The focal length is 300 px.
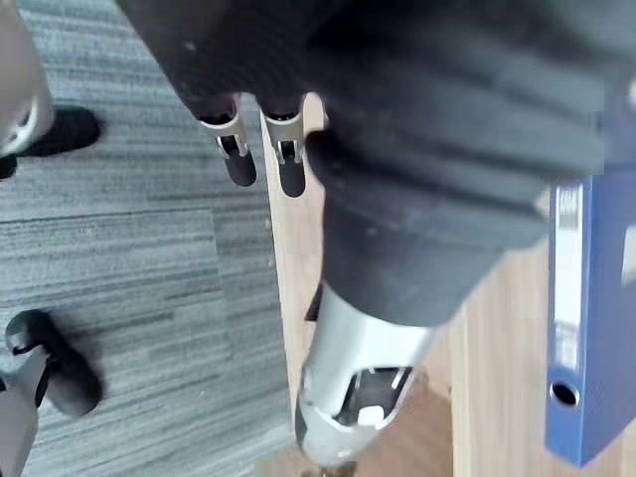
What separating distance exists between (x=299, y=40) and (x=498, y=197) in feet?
0.13

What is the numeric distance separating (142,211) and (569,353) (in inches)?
24.41

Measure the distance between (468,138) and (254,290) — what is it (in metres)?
0.62

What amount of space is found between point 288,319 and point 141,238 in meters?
0.31

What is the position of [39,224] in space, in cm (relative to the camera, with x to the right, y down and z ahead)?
(-43.8, -3.3, 45.6)

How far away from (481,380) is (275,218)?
45.7cm

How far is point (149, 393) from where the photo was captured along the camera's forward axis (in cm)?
54.9

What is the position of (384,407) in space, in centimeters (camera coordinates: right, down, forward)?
(1.3, 3.6, 6.7)

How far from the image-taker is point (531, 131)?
4.0 centimetres

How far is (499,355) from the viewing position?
0.26m

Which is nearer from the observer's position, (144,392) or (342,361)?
(342,361)

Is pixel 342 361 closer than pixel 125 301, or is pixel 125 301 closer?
pixel 342 361

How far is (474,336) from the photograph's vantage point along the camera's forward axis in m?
0.24

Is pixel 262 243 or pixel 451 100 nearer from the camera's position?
pixel 451 100

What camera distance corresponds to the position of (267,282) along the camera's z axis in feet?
2.08

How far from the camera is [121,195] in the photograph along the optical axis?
50.1cm

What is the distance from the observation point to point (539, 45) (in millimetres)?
34

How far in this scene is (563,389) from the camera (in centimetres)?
30.2

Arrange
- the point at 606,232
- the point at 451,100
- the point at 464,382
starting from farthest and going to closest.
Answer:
the point at 606,232 > the point at 464,382 > the point at 451,100

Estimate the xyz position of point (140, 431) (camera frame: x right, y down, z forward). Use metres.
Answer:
(-0.341, 0.339, 0.548)

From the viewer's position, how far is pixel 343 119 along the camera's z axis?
4.9cm

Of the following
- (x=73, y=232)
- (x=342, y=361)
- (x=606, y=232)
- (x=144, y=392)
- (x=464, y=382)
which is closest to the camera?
(x=342, y=361)

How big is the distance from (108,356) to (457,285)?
63.6cm
